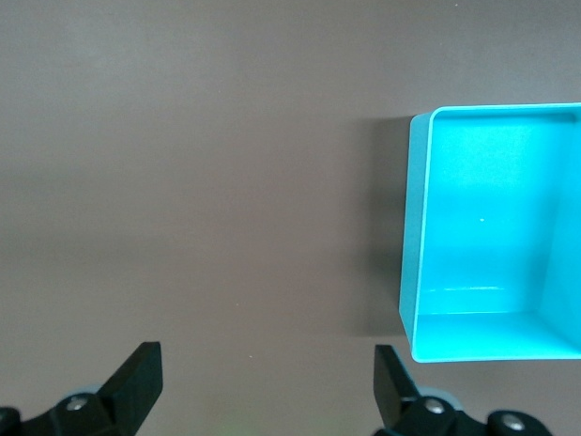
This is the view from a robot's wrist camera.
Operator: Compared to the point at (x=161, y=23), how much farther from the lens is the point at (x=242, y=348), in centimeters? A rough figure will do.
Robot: Approx. 13 cm
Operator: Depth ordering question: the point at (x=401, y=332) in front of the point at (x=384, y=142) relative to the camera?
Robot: No
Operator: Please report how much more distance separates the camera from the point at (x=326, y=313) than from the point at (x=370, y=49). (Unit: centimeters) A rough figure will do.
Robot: Approx. 10 cm
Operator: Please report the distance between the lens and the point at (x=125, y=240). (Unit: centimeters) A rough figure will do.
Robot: Approx. 53 cm
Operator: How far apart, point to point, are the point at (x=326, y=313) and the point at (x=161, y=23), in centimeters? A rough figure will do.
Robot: Approx. 46 cm
